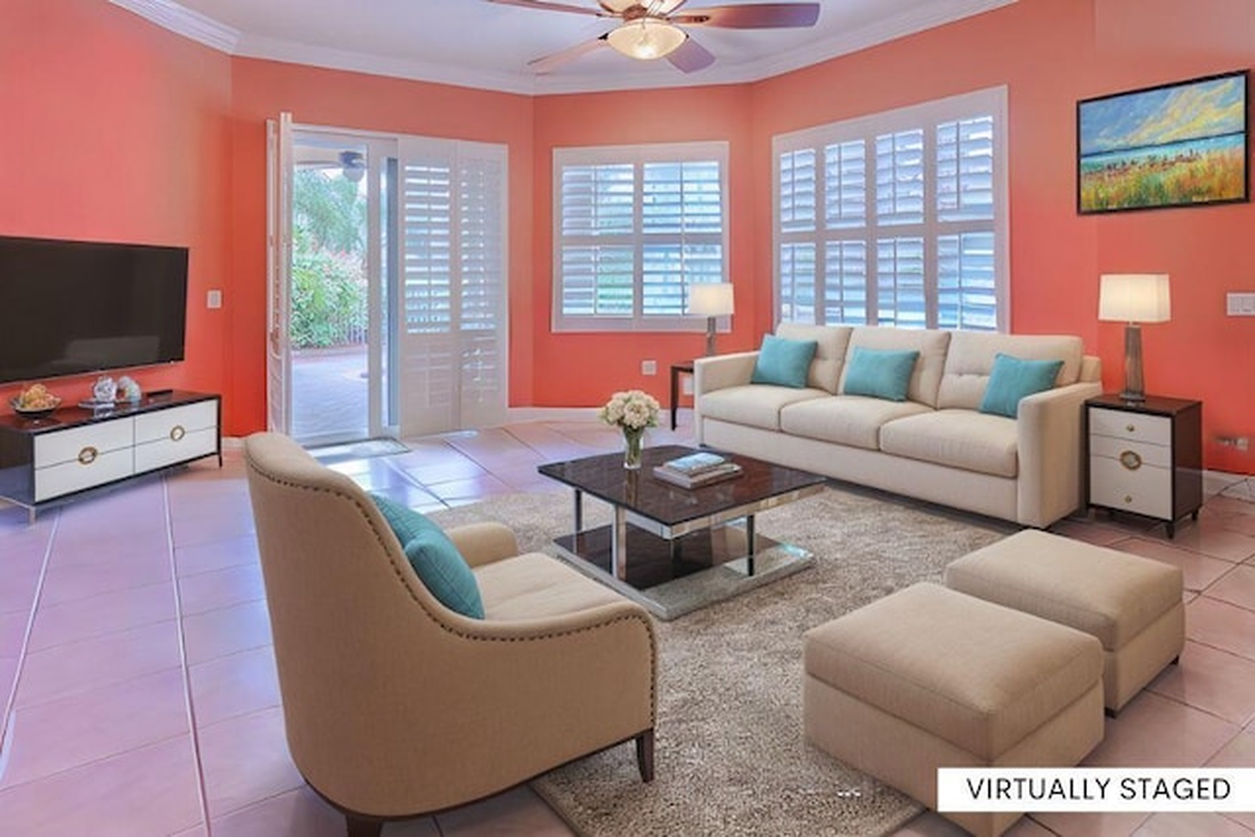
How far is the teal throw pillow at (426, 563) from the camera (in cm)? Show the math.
Edges: (393, 501), (474, 619)
Actual size ≈ 31.8 cm
Size in the image = √((474 − 393)² + (619 − 501)²) = 143 px
Focal length ≈ 790 px
Depth = focal length × actual size ÷ size in the image = 790 × 31.8 ÷ 143 = 175.7 cm
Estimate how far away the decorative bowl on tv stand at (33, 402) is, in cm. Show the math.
Edges: (11, 400), (61, 400)
Actual size ≈ 28.5 cm
Size in the image = 61 − 11 = 50 px
Depth = focal length × actual size ÷ size in the image = 790 × 28.5 ÷ 50 = 450.3 cm
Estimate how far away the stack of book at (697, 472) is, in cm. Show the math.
Edges: (653, 472), (742, 468)
Actual size ≈ 39.3 cm
Size in the image = √((742 − 653)² + (472 − 468)²) = 89 px
Depth = focal length × actual size ÷ size in the image = 790 × 39.3 ÷ 89 = 348.8 cm
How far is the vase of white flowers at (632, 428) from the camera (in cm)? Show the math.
Edges: (630, 390), (630, 469)
Actual size ≈ 35.5 cm
Size in the image = 469 − 390 = 79 px
Depth = focal length × actual size ÷ size in the image = 790 × 35.5 ÷ 79 = 355.0 cm
